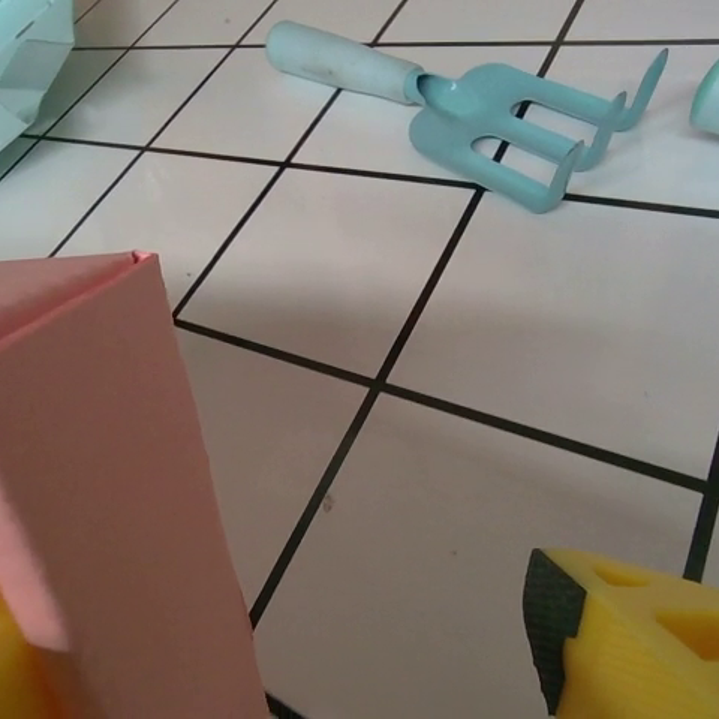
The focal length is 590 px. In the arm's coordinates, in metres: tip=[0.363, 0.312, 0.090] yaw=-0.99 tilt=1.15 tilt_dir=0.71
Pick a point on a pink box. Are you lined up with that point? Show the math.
Pink box: at (17, 438)
Spot straight below the gripper: (409, 677)
Error right in the image ≈ -0.014 m
Error up in the image ≈ -0.001 m
Image right, in the arm's axes = (cos(yaw), sin(yaw)) = (cos(-0.99), sin(-0.99)) = (0.549, -0.836)
Image up, in the arm's axes = (-sin(yaw), cos(yaw)) = (0.836, 0.549)
Move = error right × image right + error up × image up = -0.014 × (0.549, -0.836) + (-0.001) × (0.836, 0.549) = (-0.009, 0.011) m
Goal = tip + move = (0.363, 0.312) + (-0.009, 0.011) = (0.354, 0.323) m
Distance to move = √((-0.009)² + 0.011²) = 0.014 m
Lined up (within 0.02 m)? 0.014 < 0.02, so yes
